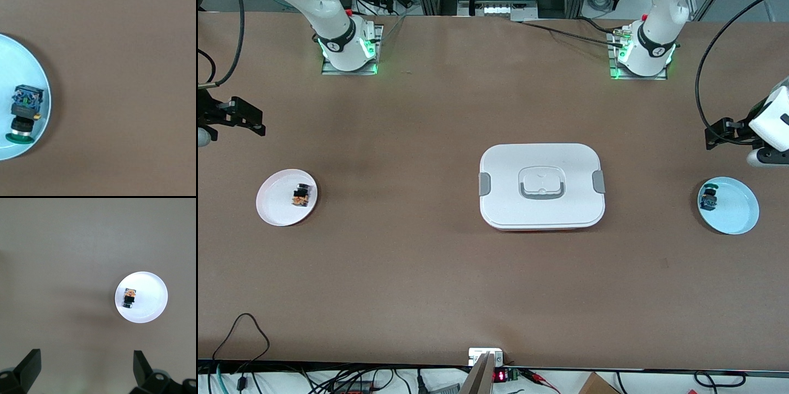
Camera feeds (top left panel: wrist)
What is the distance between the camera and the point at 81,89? Around 53.7 cm.
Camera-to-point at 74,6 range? Around 51.7 cm.
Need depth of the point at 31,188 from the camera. Around 57.5 cm.
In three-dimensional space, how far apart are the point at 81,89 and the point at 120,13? Around 11.9 cm.
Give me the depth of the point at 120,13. Around 50.9 cm.
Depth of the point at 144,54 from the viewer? Around 51.4 cm.
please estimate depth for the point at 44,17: Around 52.7 cm.
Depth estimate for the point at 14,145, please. Around 56.1 cm.
